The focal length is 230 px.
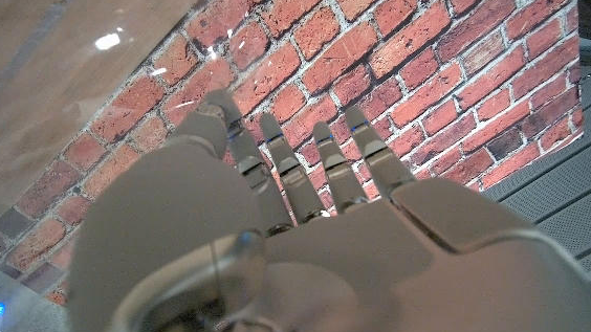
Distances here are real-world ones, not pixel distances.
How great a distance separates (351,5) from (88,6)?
43.4 centimetres

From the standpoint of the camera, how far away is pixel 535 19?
1.768ft

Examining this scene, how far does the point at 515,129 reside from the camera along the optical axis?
659 millimetres

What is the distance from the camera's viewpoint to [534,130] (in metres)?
0.661

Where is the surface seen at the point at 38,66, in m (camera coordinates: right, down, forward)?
(-0.279, -0.099, 0.247)

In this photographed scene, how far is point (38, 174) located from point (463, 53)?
3.305ft

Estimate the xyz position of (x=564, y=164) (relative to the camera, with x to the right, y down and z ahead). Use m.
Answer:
(1.480, -0.005, 1.311)

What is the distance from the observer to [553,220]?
1.180 m

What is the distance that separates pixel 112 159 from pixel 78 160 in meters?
0.075

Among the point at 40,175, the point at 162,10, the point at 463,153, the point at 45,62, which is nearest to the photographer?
the point at 45,62

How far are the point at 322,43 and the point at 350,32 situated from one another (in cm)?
6.3

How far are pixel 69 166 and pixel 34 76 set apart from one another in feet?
1.240

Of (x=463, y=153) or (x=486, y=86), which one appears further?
(x=463, y=153)

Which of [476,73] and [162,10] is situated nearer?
[162,10]

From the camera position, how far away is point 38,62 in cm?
24.2

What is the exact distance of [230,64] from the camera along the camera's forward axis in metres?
0.489

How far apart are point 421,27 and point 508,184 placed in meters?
1.401

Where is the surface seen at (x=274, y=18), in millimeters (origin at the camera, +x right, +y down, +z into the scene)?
(-44, -274, 467)

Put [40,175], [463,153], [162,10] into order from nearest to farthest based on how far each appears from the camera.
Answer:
[162,10] → [40,175] → [463,153]

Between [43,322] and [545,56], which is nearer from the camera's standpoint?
[545,56]

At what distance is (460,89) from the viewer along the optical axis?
0.583 m

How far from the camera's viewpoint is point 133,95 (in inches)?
19.27

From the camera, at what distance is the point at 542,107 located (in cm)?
64.1
